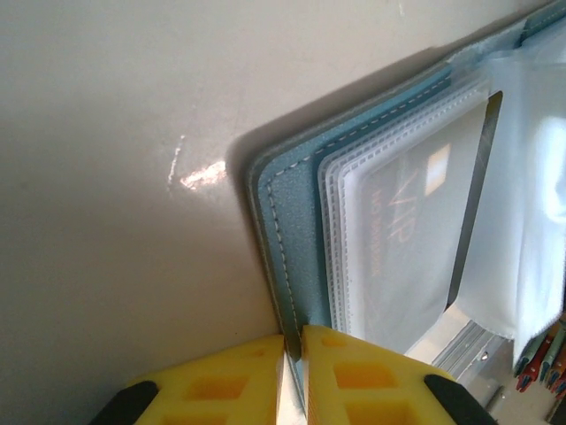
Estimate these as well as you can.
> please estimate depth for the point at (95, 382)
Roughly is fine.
6 centimeters
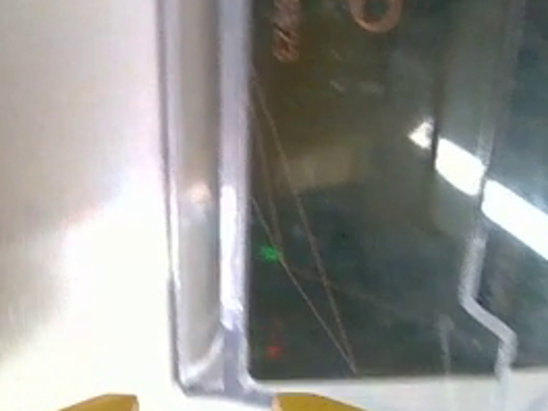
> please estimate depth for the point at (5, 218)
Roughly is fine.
9 centimeters
